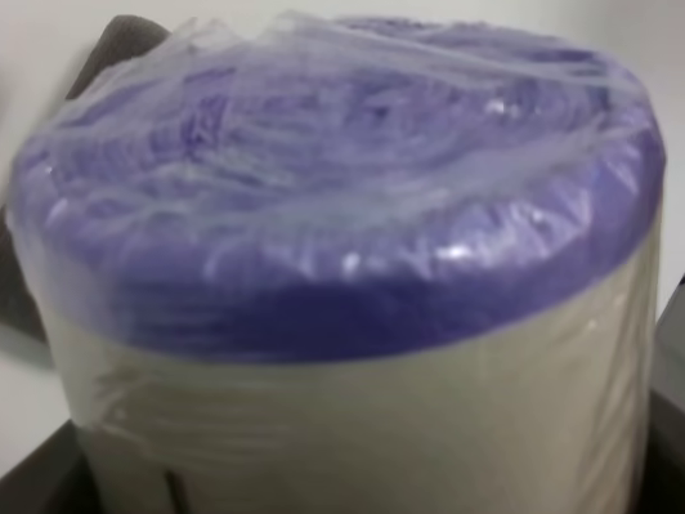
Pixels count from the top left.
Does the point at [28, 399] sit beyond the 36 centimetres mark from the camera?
no
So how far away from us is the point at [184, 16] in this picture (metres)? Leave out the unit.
0.297
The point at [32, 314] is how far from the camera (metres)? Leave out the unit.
0.260
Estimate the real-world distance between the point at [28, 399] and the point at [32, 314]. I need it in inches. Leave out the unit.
1.5
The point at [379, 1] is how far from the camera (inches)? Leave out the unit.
12.4
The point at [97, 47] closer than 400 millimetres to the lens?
yes
